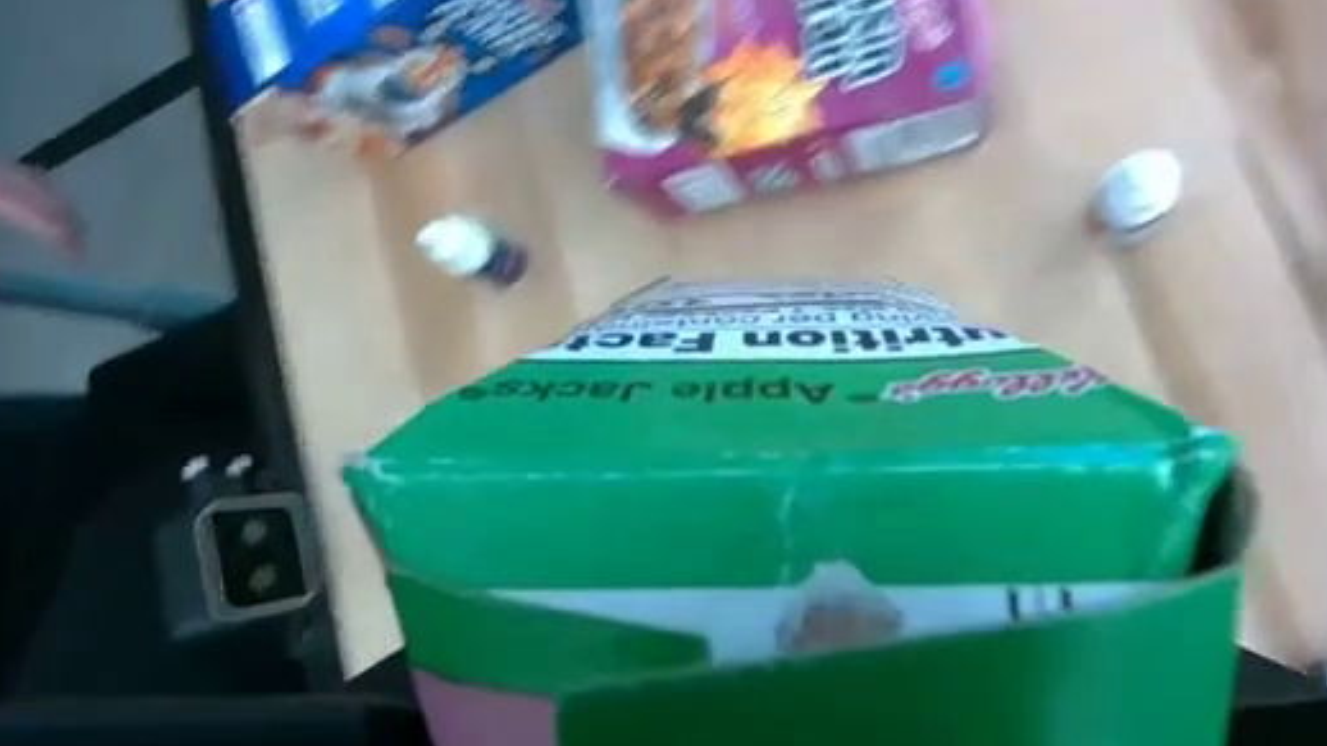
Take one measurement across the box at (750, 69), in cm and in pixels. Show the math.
Actual size ~ 12.0 cm
Opposite edges: (596, 88), (986, 41)
Size in pixels = sqrt((986 - 596)**2 + (88 - 41)**2) = 393 px
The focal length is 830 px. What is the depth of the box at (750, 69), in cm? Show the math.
Depth = focal length * actual size / size in pixels = 830 * 12.0 / 393 = 25.3 cm
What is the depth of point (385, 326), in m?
0.34
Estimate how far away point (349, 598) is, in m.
0.34
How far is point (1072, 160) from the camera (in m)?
0.26
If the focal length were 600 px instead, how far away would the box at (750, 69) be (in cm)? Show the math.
Depth = focal length * actual size / size in pixels = 600 * 12.0 / 393 = 18.3 cm
